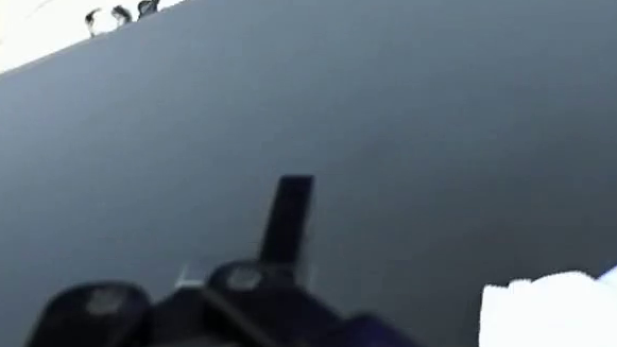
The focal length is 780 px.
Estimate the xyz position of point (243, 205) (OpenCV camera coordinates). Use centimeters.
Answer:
(-4.5, 2.2, 55.9)

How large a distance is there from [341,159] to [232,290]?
1.414ft

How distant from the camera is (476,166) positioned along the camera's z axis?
535 mm

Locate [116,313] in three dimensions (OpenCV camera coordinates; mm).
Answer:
(-26, 19, 110)

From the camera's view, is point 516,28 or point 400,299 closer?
point 516,28

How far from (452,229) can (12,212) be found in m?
0.31

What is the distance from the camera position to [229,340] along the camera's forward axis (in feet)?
0.37

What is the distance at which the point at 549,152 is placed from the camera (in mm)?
527

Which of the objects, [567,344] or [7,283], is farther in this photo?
[7,283]

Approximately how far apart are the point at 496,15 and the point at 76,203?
32.2 cm

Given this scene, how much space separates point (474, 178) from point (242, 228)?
0.17 m

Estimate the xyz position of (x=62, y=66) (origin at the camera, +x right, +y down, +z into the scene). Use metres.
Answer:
(-0.168, -0.075, 0.551)

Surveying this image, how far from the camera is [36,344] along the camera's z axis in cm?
10.5

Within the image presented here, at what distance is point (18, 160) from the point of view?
570 mm

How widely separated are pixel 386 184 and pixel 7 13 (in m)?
1.14

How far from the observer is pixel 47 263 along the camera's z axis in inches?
23.06

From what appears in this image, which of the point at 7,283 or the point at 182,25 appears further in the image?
the point at 7,283

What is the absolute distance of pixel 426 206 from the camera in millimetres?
545

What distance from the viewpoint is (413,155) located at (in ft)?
1.76

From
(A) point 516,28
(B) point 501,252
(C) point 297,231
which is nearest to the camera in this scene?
(C) point 297,231

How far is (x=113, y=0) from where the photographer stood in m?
1.45

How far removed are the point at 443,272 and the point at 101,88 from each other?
10.69 inches

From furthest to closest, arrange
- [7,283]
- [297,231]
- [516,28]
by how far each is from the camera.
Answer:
[7,283] > [516,28] > [297,231]
